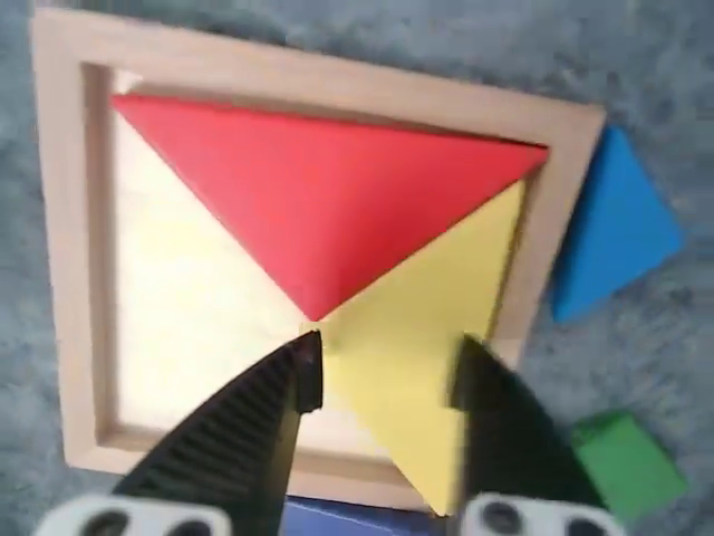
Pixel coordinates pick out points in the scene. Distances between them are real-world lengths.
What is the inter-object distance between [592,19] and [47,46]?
11.7 centimetres

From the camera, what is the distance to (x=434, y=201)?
0.116 m

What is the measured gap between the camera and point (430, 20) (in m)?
0.111

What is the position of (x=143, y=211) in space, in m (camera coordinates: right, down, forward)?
(-0.052, -0.013, 0.127)

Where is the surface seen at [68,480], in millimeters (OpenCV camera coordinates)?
(-92, 71, 165)

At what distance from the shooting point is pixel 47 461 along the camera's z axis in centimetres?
16.3

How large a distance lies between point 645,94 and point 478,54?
40 mm

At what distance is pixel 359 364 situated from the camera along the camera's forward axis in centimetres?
13.3

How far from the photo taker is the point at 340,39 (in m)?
0.114

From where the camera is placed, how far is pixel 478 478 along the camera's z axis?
0.081 metres

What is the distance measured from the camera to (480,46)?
4.45 inches

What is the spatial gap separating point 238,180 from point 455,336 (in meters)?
0.066

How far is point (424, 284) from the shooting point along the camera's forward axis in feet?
0.408

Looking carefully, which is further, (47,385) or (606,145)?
(47,385)

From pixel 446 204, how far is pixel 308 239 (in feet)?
0.110

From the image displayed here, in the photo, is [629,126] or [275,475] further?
[629,126]

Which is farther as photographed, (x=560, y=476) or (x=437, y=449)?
(x=437, y=449)
